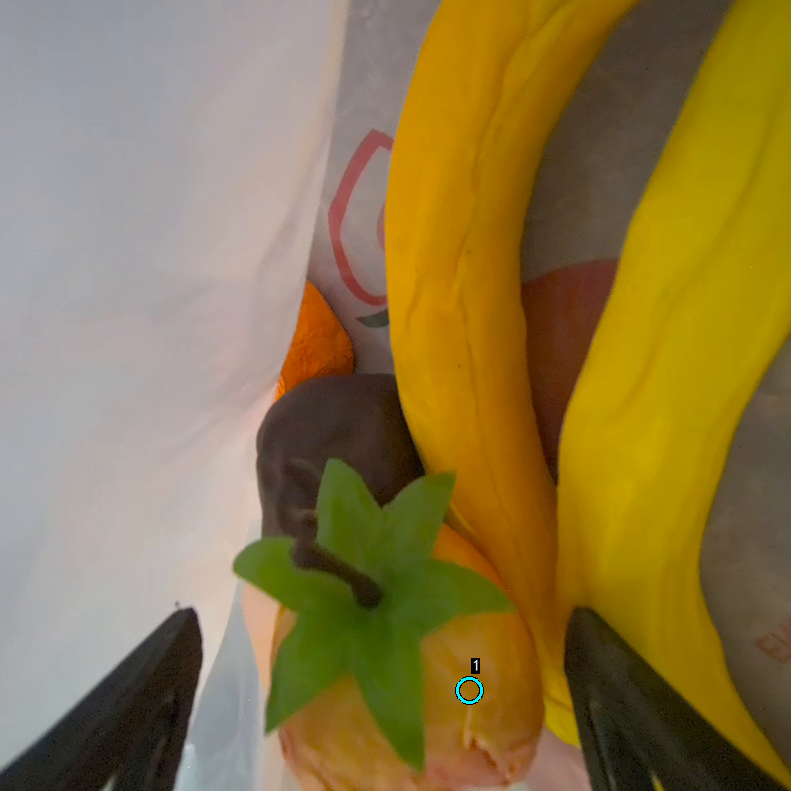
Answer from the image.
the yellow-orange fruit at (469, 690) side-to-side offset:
1.7 centimeters right
